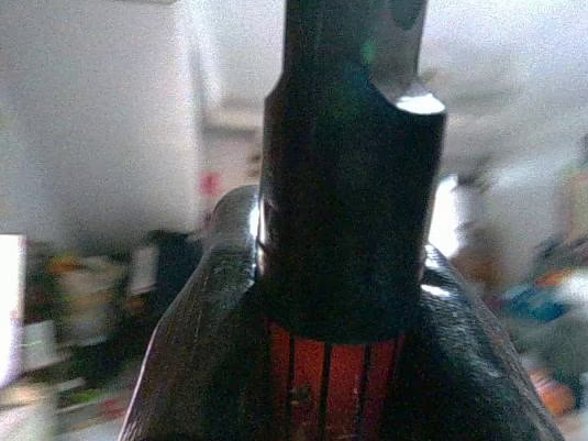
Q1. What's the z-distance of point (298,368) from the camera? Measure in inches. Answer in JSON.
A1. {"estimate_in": 2.4}

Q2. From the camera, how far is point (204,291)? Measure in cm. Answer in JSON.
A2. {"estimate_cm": 6.0}

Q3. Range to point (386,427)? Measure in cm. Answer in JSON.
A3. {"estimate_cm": 6.6}

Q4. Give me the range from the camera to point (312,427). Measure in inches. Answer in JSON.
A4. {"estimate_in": 2.5}

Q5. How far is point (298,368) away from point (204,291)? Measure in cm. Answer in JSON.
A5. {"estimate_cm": 1.6}

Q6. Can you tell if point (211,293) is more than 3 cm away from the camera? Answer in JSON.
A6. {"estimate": true}

